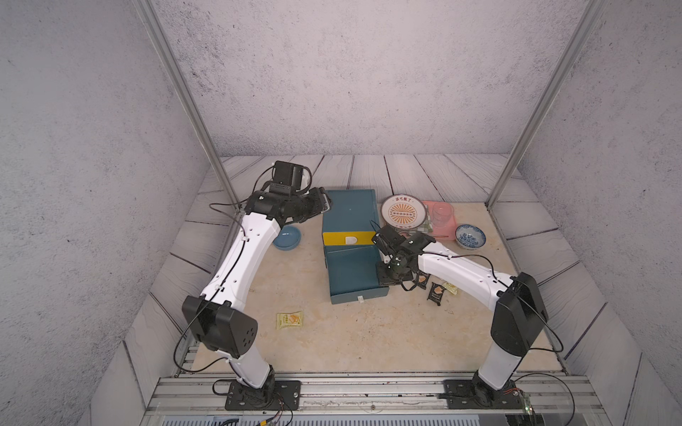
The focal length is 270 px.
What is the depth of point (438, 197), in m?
1.253
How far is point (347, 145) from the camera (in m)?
1.051
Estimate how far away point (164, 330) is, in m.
0.787
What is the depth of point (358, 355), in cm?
82.2
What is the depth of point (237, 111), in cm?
94.2
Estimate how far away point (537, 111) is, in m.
0.918
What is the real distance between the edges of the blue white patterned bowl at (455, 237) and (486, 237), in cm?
11.5
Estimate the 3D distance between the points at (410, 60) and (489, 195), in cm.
72.0
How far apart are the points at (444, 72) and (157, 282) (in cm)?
106.5
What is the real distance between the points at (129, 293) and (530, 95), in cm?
132.4
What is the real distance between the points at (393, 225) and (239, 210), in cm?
71.1
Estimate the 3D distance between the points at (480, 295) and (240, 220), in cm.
103.5
